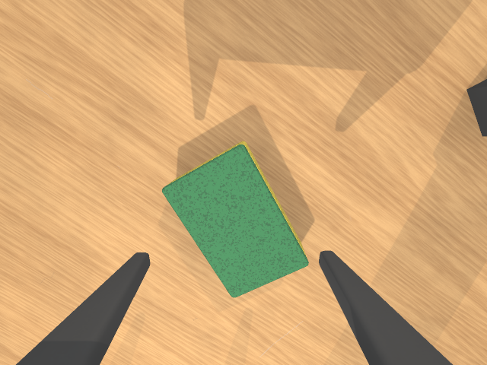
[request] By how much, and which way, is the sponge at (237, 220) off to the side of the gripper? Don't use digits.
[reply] one millimetre right
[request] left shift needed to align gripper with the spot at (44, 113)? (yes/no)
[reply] yes
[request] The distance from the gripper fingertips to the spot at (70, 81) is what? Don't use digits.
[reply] one hundred ninety-three millimetres
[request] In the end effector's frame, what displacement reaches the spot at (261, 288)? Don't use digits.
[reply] twenty-four millimetres right, then ninety-five millimetres down, then seventy-five millimetres forward
